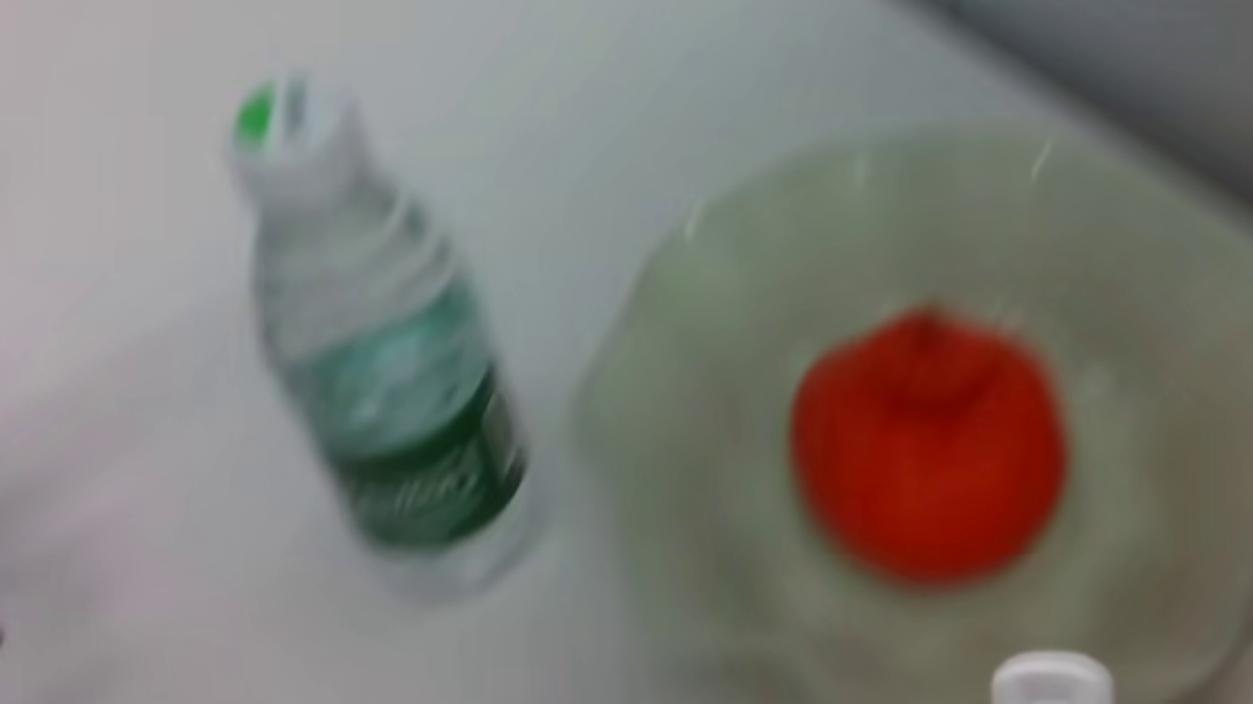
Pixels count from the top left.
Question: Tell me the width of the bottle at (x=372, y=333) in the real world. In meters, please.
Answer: ~0.057 meters

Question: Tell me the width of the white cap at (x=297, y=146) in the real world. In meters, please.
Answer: ~0.031 meters

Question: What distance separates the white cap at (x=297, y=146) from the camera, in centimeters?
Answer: ~33.1 centimeters

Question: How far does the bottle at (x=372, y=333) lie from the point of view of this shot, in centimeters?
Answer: ~36.4 centimeters

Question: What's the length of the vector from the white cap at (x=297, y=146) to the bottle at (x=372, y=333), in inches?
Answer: ~2.3 inches

